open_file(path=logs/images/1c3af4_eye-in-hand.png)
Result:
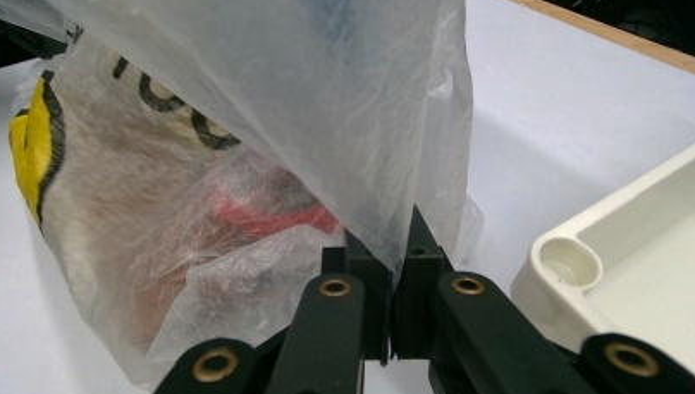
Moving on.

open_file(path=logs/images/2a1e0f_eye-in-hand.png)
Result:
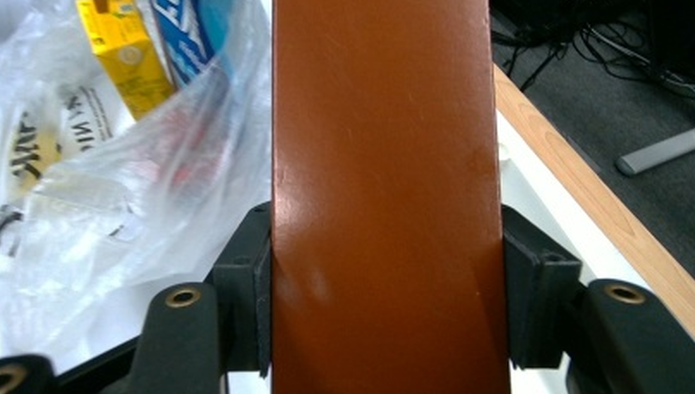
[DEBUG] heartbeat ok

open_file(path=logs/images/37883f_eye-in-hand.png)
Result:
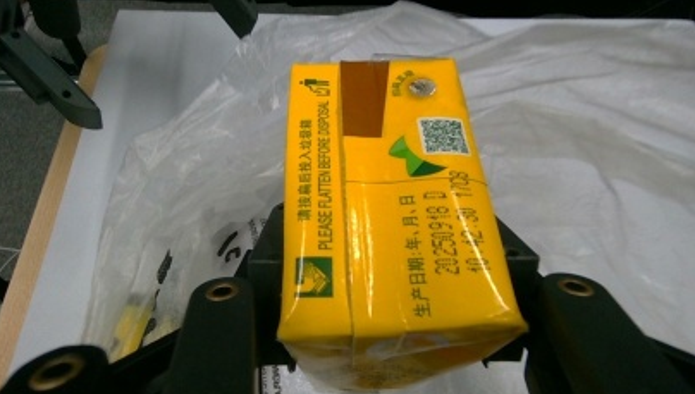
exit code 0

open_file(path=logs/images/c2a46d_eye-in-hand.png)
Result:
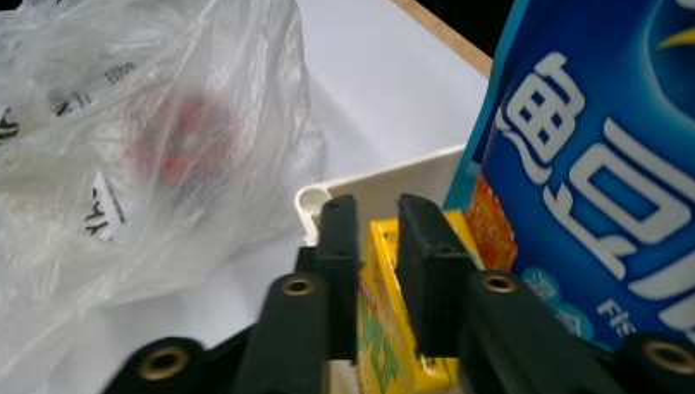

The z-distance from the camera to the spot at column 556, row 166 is 0.134 metres.
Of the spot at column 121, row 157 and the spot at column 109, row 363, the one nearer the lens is the spot at column 121, row 157.
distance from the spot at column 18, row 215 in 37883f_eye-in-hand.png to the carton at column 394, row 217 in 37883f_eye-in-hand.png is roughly 1.180 metres
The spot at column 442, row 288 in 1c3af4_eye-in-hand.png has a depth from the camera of 0.070 metres.
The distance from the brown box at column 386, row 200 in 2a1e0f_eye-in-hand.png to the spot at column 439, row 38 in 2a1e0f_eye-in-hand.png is 0.038 metres.
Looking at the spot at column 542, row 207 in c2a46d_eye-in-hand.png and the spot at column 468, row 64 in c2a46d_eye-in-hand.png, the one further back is the spot at column 468, row 64 in c2a46d_eye-in-hand.png.
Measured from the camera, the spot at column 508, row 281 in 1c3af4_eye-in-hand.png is 0.190 metres away.
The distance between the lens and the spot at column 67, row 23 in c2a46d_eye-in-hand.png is 0.286 metres.
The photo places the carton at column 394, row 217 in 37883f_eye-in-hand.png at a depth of 0.074 metres.
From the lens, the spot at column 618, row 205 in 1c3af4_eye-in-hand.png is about 0.117 metres away.
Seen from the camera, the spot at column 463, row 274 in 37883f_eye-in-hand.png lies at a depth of 0.068 metres.
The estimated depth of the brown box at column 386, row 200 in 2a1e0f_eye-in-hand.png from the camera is 0.080 metres.
